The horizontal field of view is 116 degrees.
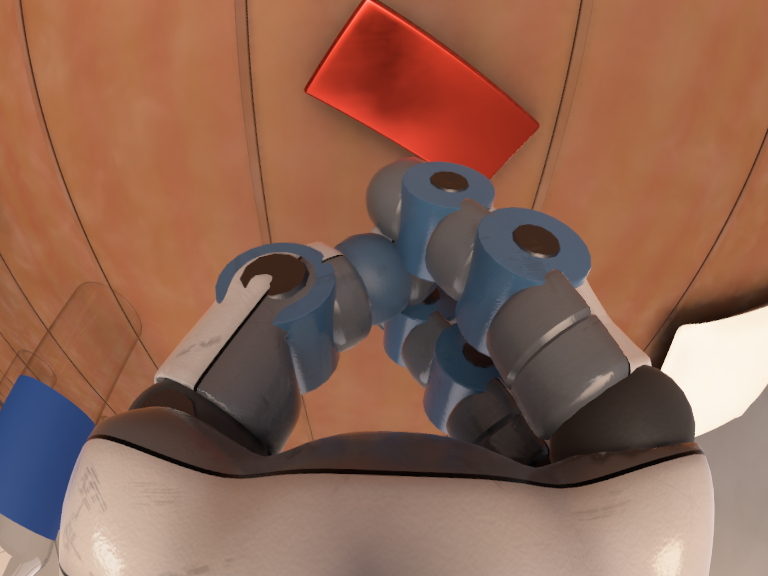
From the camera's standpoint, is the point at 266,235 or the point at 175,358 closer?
the point at 175,358

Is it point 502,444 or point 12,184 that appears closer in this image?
point 502,444

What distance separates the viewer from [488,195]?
7.9cm

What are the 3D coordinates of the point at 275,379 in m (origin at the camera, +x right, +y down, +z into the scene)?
(-0.019, 0.016, 0.065)

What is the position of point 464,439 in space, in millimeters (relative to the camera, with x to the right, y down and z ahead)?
(18, 34, 80)

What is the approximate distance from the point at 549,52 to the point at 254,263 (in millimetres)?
162

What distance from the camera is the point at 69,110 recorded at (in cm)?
16.1

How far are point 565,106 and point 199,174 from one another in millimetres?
202

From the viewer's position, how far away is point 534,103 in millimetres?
162

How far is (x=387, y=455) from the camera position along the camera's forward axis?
3.7cm

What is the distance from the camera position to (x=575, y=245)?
6.7 centimetres

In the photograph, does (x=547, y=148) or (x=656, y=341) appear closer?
(x=547, y=148)

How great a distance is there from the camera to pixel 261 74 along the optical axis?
0.520 feet

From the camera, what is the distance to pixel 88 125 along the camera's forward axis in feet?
0.557

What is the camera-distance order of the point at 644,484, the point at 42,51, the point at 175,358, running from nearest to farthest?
the point at 644,484
the point at 175,358
the point at 42,51

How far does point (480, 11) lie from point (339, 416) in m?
0.364

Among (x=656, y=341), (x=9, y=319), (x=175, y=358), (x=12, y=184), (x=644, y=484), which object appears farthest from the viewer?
(x=9, y=319)

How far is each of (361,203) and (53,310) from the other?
356 millimetres

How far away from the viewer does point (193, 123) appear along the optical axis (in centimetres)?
17.5

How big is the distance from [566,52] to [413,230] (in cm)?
14.0

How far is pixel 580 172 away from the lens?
0.185 metres

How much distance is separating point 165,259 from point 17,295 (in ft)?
0.848

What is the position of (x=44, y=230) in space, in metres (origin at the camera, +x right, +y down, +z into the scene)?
(-0.282, -0.048, 0.225)
